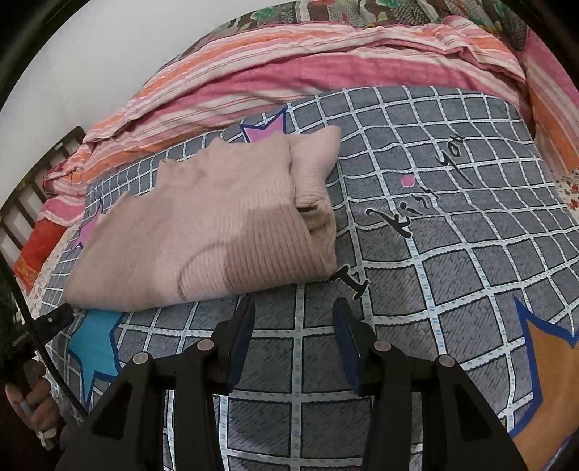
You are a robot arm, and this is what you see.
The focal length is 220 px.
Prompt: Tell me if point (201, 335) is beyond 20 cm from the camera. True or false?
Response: false

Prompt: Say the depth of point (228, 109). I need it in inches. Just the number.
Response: 12.5

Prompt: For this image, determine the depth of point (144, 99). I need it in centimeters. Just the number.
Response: 31.3

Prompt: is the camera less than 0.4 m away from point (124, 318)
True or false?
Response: true

